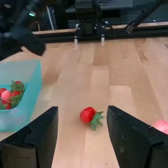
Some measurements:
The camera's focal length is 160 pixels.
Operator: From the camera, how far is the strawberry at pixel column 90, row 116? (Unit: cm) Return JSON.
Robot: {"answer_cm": 29.7}
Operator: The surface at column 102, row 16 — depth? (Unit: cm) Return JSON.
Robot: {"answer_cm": 89.3}
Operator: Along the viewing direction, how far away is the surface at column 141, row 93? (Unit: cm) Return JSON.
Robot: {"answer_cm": 37.4}
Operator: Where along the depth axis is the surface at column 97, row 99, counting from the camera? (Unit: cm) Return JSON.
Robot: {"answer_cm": 36.7}
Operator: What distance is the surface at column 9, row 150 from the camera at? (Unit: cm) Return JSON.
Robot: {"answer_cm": 3.6}
